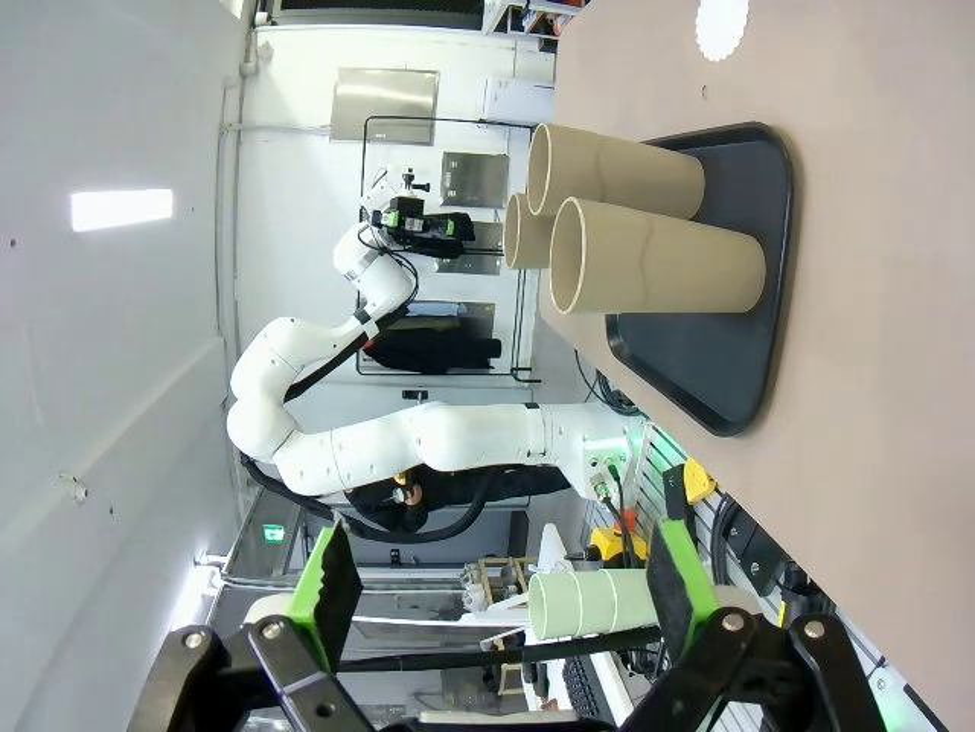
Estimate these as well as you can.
Would the cups seen at (655, 275) make it through a 7 inches-wide passage?
Yep.
What's the distance to the tray seen at (747, 368) from the camera position? No need to be exact. Use a full sentence.
From the viewpoint of this photo, the tray seen at (747, 368) is 16 inches away.
